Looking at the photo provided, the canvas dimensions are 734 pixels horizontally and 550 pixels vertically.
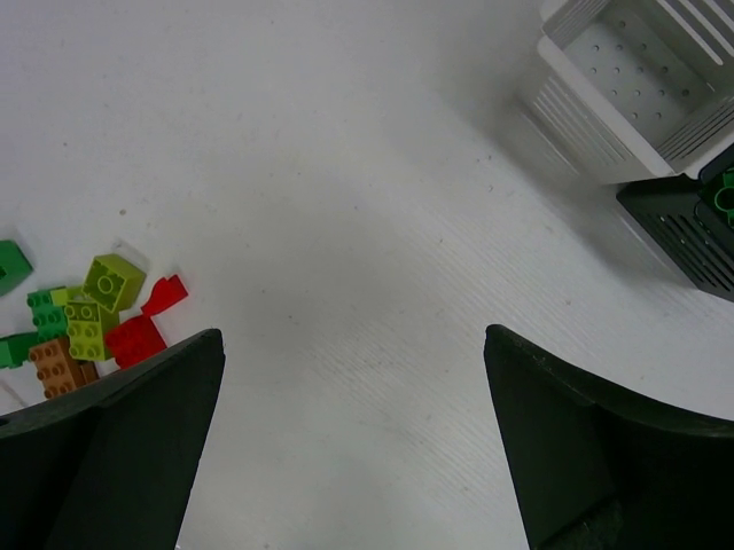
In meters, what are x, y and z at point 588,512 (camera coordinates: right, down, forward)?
(0.039, 0.042, 0.079)

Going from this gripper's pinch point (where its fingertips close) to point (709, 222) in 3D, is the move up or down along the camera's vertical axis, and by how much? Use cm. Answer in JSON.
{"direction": "up", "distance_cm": 4.0}

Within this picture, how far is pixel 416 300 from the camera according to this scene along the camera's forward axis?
30.1 centimetres

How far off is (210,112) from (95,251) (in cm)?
14.7

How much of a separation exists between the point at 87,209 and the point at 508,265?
0.318m

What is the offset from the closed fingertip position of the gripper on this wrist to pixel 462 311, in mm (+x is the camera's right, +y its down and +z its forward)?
(66, 2, 146)

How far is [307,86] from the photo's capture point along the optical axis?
29.6cm

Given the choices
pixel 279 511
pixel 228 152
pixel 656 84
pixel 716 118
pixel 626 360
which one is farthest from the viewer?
pixel 279 511

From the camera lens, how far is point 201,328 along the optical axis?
1.126ft

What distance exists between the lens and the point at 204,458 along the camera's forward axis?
1.186 feet

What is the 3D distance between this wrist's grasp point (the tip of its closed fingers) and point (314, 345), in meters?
0.180

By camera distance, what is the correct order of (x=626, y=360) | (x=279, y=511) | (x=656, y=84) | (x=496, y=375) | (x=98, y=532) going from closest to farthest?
(x=98, y=532)
(x=496, y=375)
(x=656, y=84)
(x=626, y=360)
(x=279, y=511)

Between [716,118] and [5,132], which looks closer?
[716,118]

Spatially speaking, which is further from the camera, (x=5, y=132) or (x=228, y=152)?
(x=5, y=132)

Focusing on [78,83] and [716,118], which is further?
[78,83]

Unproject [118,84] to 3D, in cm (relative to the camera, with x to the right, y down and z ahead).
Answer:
(-18.3, -14.2, 32.7)

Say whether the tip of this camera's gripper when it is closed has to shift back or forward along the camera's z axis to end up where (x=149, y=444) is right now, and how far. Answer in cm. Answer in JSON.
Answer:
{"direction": "back", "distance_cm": 5.1}

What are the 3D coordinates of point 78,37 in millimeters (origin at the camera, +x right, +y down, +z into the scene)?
(-213, -177, 329)

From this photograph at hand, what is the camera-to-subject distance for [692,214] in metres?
0.174

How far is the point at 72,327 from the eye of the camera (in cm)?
34.5

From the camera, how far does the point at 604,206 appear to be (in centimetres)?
26.6

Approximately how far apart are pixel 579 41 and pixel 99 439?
29.1 centimetres

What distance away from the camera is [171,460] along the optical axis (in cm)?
10.9

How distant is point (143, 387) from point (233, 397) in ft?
0.868

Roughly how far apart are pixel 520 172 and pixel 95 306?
31.9 centimetres

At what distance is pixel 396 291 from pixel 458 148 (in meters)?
0.100

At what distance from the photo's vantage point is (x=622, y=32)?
24.8cm
